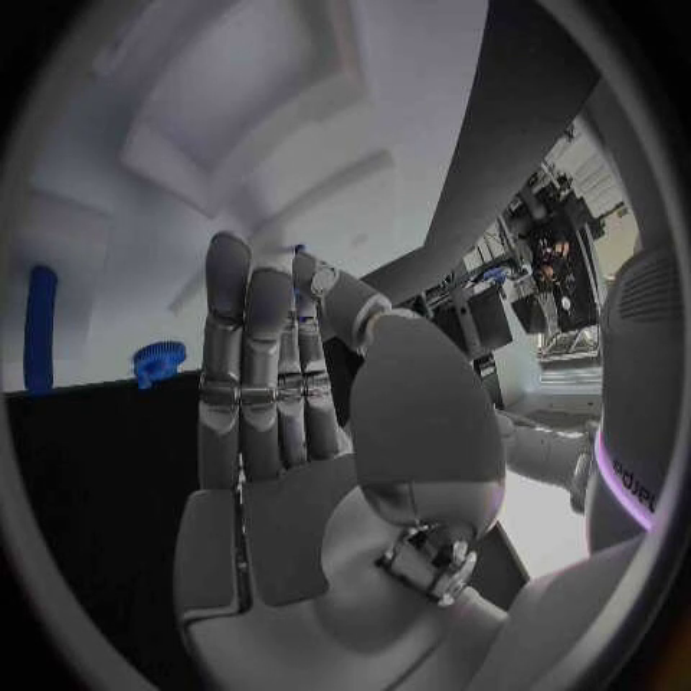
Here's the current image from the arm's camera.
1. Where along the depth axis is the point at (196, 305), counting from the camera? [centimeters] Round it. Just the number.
13
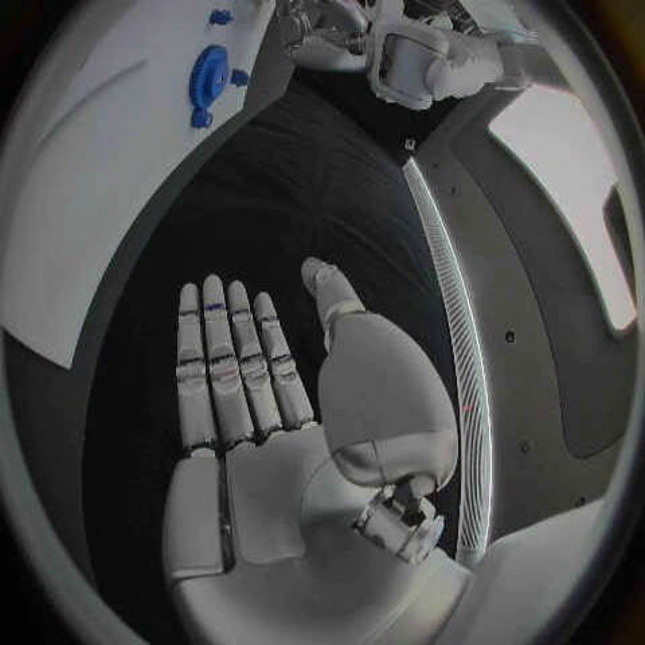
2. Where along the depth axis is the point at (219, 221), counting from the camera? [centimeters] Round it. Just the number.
67
